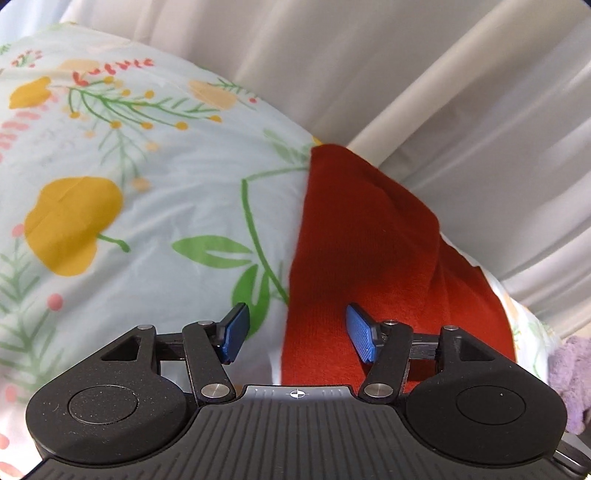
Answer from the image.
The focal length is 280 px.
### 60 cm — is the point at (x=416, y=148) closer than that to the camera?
yep

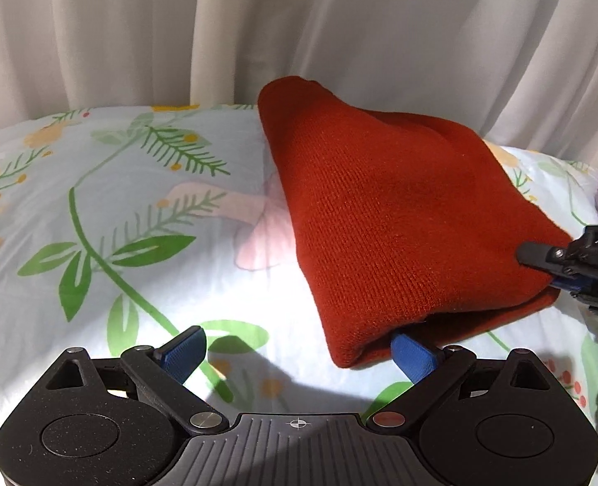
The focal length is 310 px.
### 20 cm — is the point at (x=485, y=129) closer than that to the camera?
nope

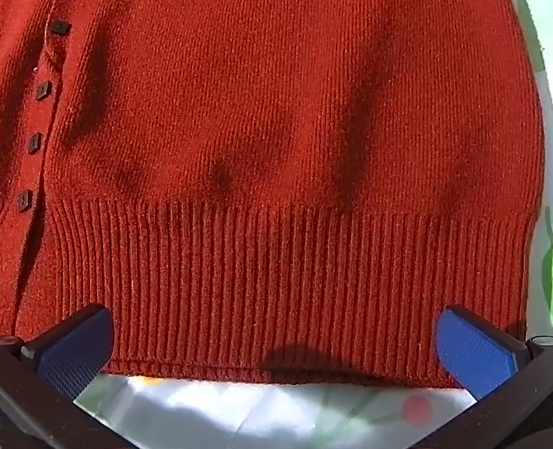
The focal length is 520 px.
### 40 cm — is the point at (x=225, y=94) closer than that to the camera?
yep

